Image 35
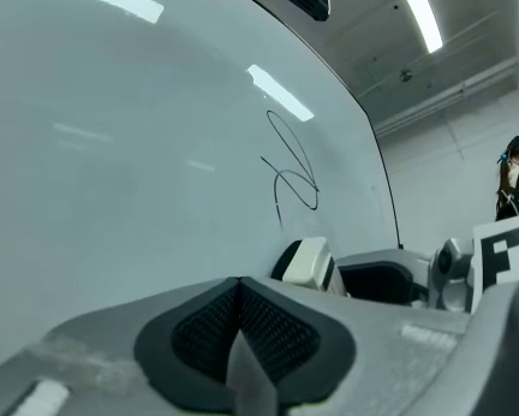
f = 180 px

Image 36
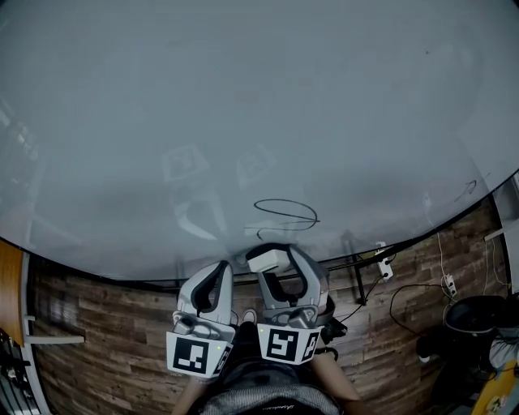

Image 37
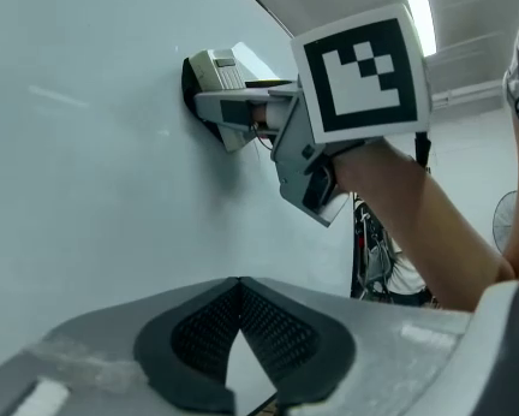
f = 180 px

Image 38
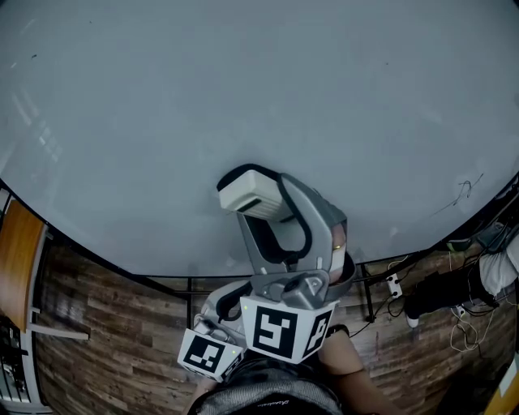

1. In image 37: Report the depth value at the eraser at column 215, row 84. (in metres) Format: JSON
{"value_m": 0.151}
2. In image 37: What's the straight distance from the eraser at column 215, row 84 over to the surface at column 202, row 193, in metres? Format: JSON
{"value_m": 0.115}
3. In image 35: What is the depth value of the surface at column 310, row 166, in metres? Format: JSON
{"value_m": 0.241}
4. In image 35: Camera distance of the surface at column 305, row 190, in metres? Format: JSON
{"value_m": 0.221}
